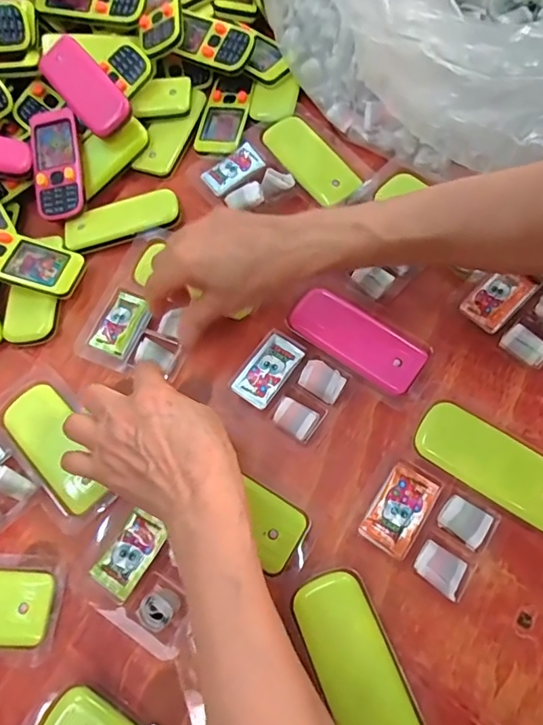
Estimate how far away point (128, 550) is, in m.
0.327
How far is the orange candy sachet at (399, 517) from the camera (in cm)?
32.8
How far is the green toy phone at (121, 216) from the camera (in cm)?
44.6
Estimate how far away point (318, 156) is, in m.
0.447
